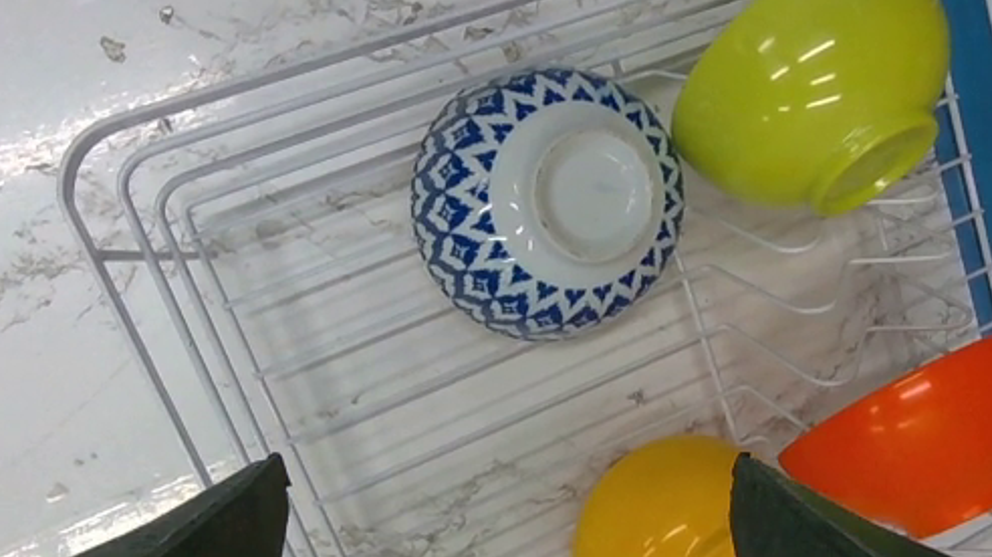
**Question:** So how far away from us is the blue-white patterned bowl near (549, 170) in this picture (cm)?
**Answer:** 28.3 centimeters

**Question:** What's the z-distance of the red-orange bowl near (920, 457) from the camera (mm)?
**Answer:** 296 millimeters

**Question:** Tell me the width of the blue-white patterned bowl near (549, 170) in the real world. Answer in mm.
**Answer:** 105 millimeters

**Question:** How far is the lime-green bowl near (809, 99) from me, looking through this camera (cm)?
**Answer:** 27.9 centimeters

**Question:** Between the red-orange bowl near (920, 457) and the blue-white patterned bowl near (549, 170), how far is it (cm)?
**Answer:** 17.6 centimeters

